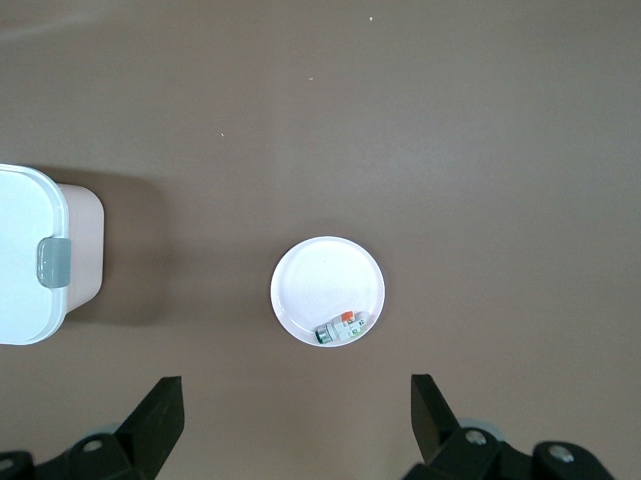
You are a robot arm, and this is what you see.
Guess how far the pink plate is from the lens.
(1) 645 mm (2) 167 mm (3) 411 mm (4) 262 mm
1
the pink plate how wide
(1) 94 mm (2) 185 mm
2
